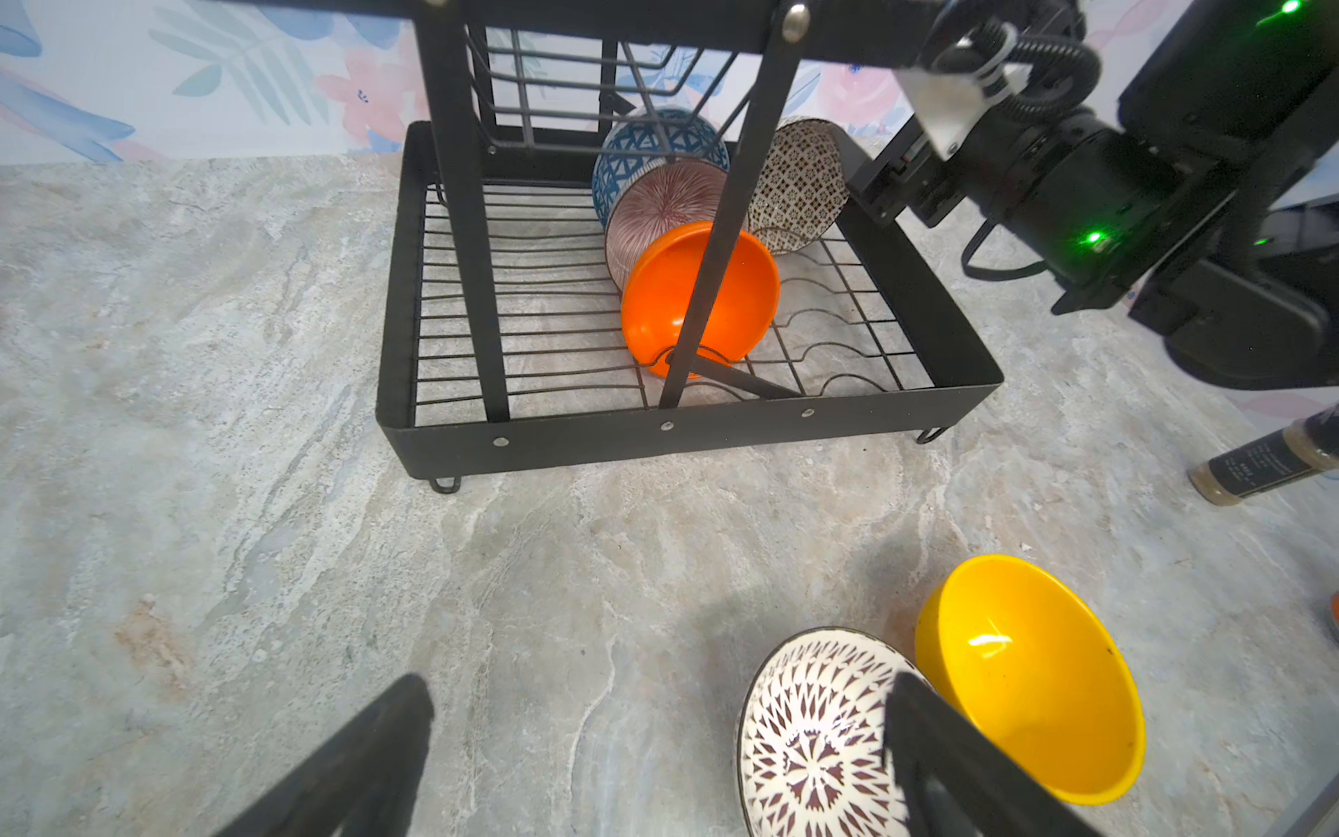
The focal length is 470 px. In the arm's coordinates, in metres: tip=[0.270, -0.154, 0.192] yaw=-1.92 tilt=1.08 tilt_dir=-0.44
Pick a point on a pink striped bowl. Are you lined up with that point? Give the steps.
Pink striped bowl: pixel (653, 210)
Going straight down, the gripper lands at: (595, 748)
Error right in the image ≈ 0.014 m
Error up in the image ≈ 0.305 m
Image right, in the arm's axes = (cos(yaw), sin(yaw)) = (cos(-1.92), sin(-1.92)) = (-0.342, -0.940)
Image up, in the arm's axes = (-sin(yaw), cos(yaw)) = (0.940, -0.342)
Move = error right × image right + error up × image up = 0.014 × (-0.342, -0.940) + 0.305 × (0.940, -0.342) = (0.282, -0.117) m
Goal = tip + move = (0.270, -0.154) + (0.282, -0.117) = (0.552, -0.271) m
Length of the move = √(0.282² + (-0.117)²) = 0.305 m
Lined up (within 0.02 m)? 0.305 ≥ 0.02, so no
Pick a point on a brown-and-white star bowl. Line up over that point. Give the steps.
Brown-and-white star bowl: pixel (804, 747)
Going straight down, the gripper lands at: (595, 748)
Error right in the image ≈ 0.111 m
Error up in the image ≈ 0.000 m
Image right, in the arm's axes = (cos(yaw), sin(yaw)) = (cos(-1.92), sin(-1.92)) = (-0.342, -0.940)
Image up, in the arm's axes = (-sin(yaw), cos(yaw)) = (0.940, -0.342)
Move = error right × image right + error up × image up = 0.111 × (-0.342, -0.940) + 0.000 × (0.940, -0.342) = (-0.038, -0.104) m
Goal = tip + move = (0.270, -0.154) + (-0.038, -0.104) = (0.232, -0.258) m
Length of the move = √((-0.038)² + (-0.104)²) = 0.111 m
Lined up before the move (within 0.02 m)? 0.111 ≥ 0.02, so no
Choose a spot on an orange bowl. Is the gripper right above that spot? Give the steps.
Orange bowl: pixel (667, 311)
Going straight down, the gripper lands at: (595, 748)
Error right in the image ≈ 0.030 m
Error up in the image ≈ 0.247 m
Image right, in the arm's axes = (cos(yaw), sin(yaw)) = (cos(-1.92), sin(-1.92)) = (-0.342, -0.940)
Image up, in the arm's axes = (-sin(yaw), cos(yaw)) = (0.940, -0.342)
Move = error right × image right + error up × image up = 0.030 × (-0.342, -0.940) + 0.247 × (0.940, -0.342) = (0.222, -0.113) m
Goal = tip + move = (0.270, -0.154) + (0.222, -0.113) = (0.492, -0.267) m
Length of the move = √(0.222² + (-0.113)²) = 0.249 m
Lined up (within 0.02 m)? 0.249 ≥ 0.02, so no
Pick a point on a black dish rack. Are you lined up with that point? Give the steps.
Black dish rack: pixel (579, 434)
Going straight down, the gripper lands at: (595, 748)
Error right in the image ≈ -0.023 m
Error up in the image ≈ 0.140 m
Image right, in the arm's axes = (cos(yaw), sin(yaw)) = (cos(-1.92), sin(-1.92)) = (-0.342, -0.940)
Image up, in the arm's axes = (-sin(yaw), cos(yaw)) = (0.940, -0.342)
Move = error right × image right + error up × image up = -0.023 × (-0.342, -0.940) + 0.140 × (0.940, -0.342) = (0.139, -0.026) m
Goal = tip + move = (0.270, -0.154) + (0.139, -0.026) = (0.409, -0.180) m
Length of the move = √(0.139² + (-0.026)²) = 0.141 m
Lined up (within 0.02 m)? 0.141 ≥ 0.02, so no
